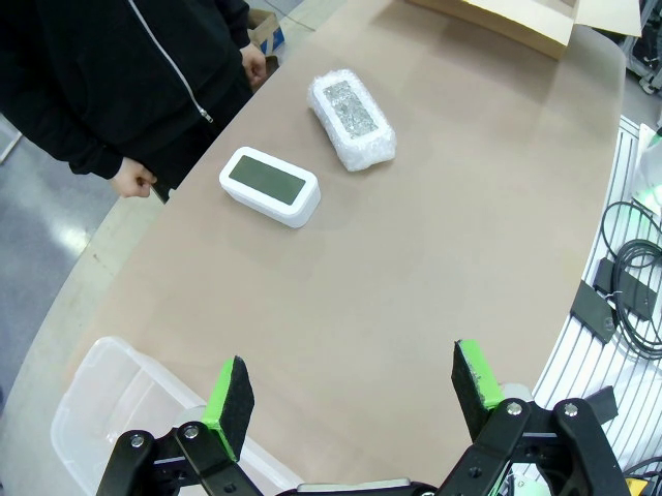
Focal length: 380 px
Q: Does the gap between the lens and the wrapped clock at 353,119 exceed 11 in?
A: Yes
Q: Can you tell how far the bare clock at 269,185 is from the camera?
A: I'd say 49.2 cm.
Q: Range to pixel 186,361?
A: Approximately 47.6 cm.
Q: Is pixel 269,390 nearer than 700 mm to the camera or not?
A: Yes
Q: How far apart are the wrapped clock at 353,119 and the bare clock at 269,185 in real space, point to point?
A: approx 15.0 cm
